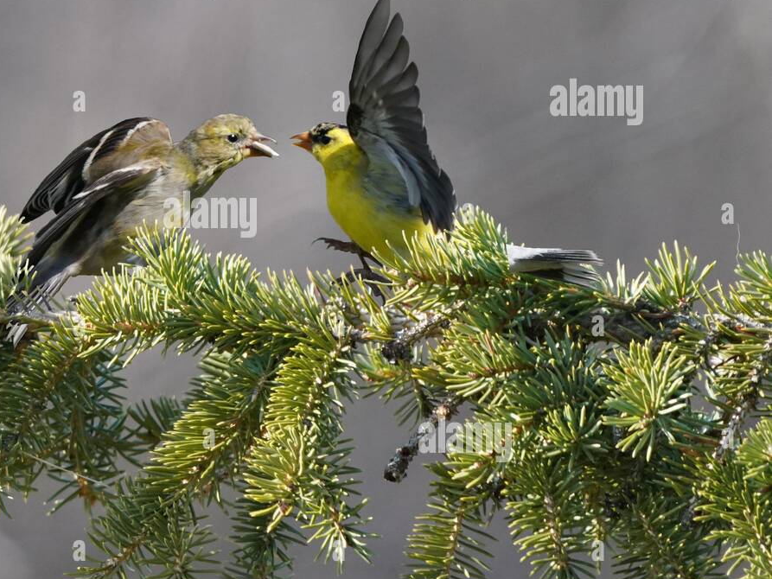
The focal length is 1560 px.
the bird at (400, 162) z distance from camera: 579 millimeters
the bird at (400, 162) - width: 55 millimeters
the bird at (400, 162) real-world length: 112 millimeters
